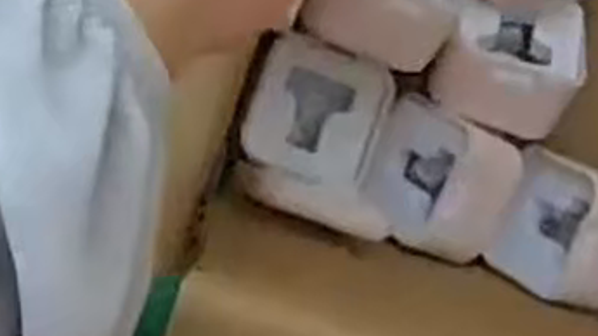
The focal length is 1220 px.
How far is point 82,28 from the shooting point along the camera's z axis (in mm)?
188

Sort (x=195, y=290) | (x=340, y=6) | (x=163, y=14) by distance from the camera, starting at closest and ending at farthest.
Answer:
(x=163, y=14) < (x=195, y=290) < (x=340, y=6)

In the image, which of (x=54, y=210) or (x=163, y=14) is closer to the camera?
(x=54, y=210)

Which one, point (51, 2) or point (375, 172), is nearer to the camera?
point (51, 2)

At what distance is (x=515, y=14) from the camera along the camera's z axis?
49.9cm

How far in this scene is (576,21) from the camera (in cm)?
49.6

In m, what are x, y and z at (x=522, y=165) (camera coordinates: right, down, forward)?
(0.089, -0.001, 0.495)

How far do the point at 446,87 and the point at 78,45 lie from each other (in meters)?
0.321

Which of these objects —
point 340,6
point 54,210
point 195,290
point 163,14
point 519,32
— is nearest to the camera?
point 54,210

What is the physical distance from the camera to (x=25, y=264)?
0.604ft

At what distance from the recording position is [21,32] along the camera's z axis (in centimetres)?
17.7

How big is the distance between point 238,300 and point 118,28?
16.1cm

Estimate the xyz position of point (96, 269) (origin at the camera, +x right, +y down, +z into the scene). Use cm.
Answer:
(-3.2, 1.6, 19.4)

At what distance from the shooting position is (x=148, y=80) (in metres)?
0.202

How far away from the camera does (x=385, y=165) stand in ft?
1.667

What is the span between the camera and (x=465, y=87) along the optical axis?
1.599 ft

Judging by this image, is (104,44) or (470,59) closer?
(104,44)

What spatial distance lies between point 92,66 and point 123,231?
0.029 metres

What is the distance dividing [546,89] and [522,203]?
2.13 inches

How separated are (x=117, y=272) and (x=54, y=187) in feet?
0.076

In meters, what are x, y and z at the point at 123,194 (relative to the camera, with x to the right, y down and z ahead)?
(-0.028, 0.004, 0.197)

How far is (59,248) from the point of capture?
7.33 inches
